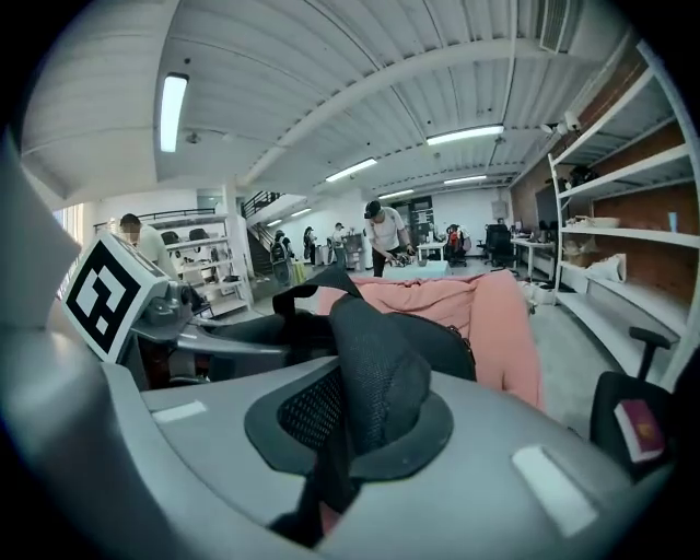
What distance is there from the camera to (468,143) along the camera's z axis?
2500mm

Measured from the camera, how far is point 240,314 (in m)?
2.795

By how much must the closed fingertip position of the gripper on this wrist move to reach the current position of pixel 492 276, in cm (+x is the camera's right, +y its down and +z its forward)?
(43.6, -5.2, 30.5)

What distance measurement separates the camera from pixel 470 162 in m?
3.370

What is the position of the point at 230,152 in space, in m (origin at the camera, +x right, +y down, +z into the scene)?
(-2.147, -2.186, 2.116)

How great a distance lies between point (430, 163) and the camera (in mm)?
3675

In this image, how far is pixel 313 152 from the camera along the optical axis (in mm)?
2839

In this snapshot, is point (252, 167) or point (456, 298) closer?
point (456, 298)

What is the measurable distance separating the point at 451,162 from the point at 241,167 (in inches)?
201.76

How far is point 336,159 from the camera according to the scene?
327.1 cm

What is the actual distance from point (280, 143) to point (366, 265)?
425.5cm

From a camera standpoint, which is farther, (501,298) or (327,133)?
(327,133)

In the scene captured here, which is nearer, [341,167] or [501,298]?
[501,298]

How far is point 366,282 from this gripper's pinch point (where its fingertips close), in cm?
50.3

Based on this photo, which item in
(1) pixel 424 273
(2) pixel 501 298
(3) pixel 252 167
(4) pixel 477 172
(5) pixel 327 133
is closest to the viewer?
(2) pixel 501 298

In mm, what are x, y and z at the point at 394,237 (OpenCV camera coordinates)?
(572, -508, 2135)

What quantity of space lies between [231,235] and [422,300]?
12.629 ft

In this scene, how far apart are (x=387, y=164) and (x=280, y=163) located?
2605mm

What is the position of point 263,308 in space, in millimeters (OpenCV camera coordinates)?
(-1744, 655, 2995)

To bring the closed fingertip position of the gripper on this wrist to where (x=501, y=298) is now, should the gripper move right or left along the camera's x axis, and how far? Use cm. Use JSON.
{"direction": "right", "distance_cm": 40.5}

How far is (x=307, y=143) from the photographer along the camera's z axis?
2.503m

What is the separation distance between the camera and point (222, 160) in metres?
2.241

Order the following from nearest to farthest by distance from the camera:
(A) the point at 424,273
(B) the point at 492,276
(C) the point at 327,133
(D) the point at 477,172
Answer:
(B) the point at 492,276 → (A) the point at 424,273 → (C) the point at 327,133 → (D) the point at 477,172

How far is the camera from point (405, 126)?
2204 mm

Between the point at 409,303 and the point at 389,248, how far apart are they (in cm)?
180.0

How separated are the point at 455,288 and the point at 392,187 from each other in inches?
231.37
